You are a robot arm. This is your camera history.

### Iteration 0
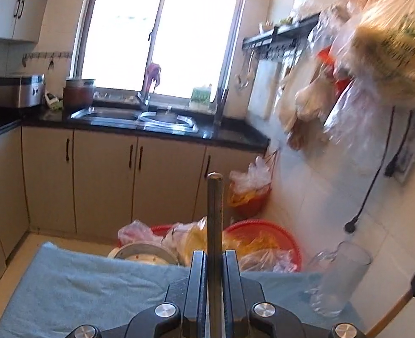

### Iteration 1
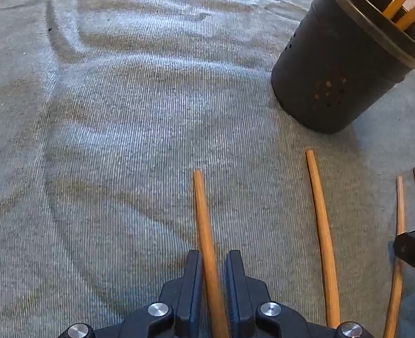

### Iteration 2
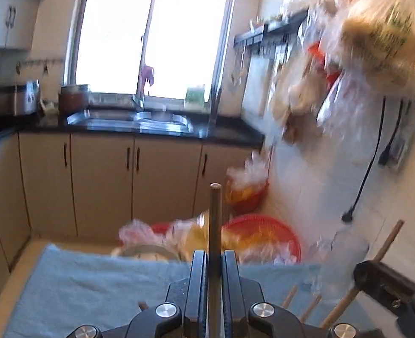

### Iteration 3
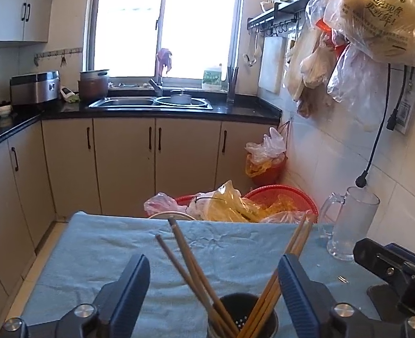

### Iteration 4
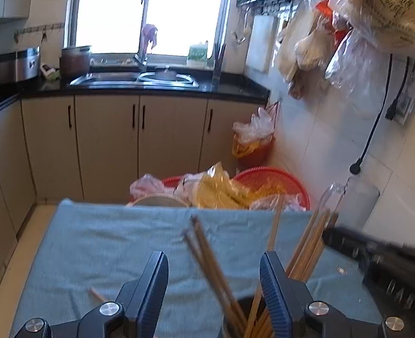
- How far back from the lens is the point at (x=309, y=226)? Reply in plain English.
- About 0.268m.
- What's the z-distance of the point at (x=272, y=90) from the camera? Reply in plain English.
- It's roughly 1.365m from the lens.
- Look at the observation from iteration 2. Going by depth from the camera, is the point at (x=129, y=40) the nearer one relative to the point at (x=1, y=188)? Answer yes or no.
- no
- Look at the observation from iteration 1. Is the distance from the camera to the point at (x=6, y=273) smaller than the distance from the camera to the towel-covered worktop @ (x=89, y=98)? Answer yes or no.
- yes
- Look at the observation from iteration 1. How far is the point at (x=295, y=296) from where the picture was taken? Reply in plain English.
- That's 0.127m.
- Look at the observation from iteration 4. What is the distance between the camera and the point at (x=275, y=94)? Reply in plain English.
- It's 1.338m away.
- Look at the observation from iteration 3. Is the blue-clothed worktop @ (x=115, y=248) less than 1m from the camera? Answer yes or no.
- yes
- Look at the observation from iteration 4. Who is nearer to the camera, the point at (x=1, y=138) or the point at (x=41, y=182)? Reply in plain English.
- It's the point at (x=1, y=138).
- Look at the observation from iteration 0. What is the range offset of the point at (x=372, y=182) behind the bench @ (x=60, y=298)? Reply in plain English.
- Roughly 0.244m farther from the camera.
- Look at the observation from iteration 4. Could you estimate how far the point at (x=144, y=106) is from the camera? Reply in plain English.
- Roughly 1.347m from the viewpoint.
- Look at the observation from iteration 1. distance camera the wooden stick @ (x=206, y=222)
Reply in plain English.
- Somewhere near 0.133m.
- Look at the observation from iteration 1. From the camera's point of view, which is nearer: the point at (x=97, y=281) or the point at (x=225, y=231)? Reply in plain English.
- The point at (x=97, y=281), I think.
